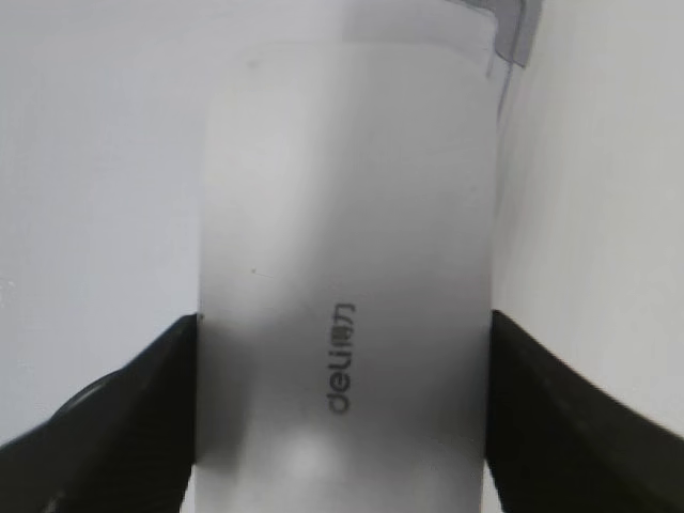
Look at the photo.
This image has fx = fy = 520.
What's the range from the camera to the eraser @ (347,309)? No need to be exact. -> 4 inches.
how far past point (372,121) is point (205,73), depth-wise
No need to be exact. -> 7 inches.
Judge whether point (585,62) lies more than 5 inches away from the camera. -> Yes.
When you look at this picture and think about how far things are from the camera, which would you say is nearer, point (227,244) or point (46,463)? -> Point (46,463).
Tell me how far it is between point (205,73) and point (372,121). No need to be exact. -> 8 inches.
